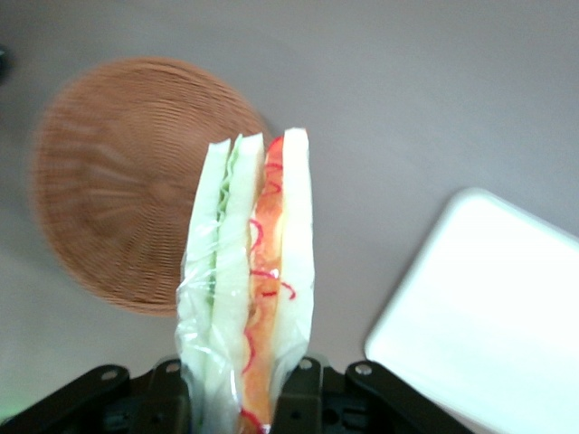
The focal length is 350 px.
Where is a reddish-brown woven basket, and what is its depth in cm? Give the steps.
Pixel: (125, 136)
Opposite edges: (76, 276), (189, 65)
Apparent size = √((189 - 76)² + (276 - 65)²) = 239 px
Physical size ≈ 28.1 cm
Depth = focal length · physical size / apparent size = 350 · 28.1 / 239 = 41.2 cm
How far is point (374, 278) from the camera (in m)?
0.450
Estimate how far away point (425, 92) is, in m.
0.406
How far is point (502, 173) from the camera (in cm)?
41.6
